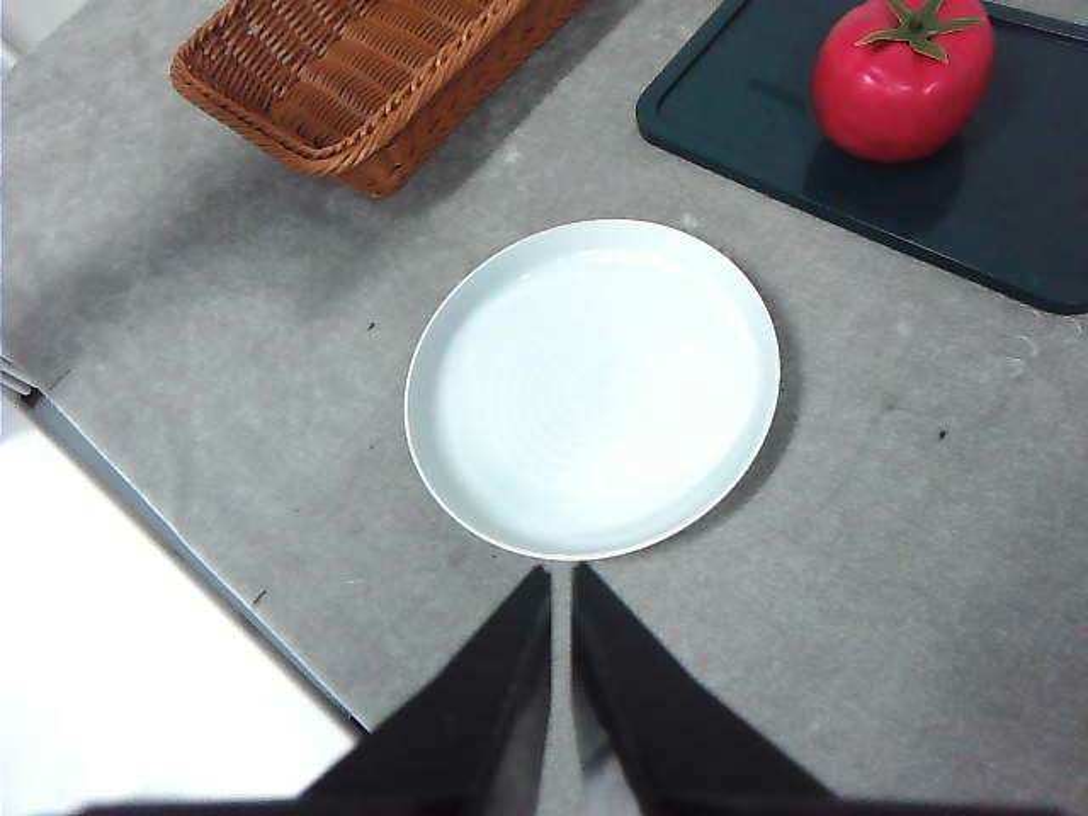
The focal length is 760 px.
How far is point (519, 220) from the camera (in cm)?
45.0
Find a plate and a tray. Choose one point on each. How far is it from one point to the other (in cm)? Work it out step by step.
Plate: pixel (594, 385), depth ≈ 38.5 cm
Tray: pixel (1020, 189), depth ≈ 37.2 cm
Offset in the image plane ≈ 22.6 cm
Depth offset = 38.5 - 37.2 = 1.3 cm
Distance = √(offset in the image plane² + depth offset²) = √(22.6² + 1.3²) = 22.6 cm
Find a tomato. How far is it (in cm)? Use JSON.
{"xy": [901, 80], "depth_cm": 34.6}
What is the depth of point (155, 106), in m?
0.59
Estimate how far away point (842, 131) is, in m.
0.38
